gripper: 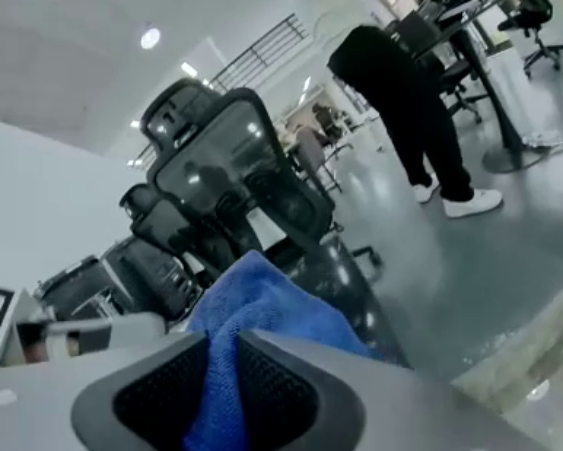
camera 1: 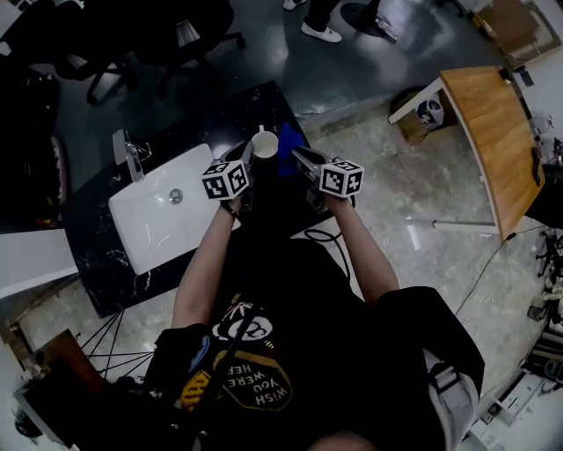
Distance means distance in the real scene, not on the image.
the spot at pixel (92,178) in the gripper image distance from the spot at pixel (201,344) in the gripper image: 11.3 ft.
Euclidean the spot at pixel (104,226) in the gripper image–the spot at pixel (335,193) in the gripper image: 9.1 ft.
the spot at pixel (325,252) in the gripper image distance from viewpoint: 1.1 ft.
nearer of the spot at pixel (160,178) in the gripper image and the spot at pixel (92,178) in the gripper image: The spot at pixel (160,178) in the gripper image.
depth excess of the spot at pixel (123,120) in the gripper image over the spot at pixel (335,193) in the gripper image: 5.1 ft.
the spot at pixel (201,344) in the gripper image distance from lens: 0.3 ft.
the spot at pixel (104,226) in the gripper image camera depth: 6.7 ft.
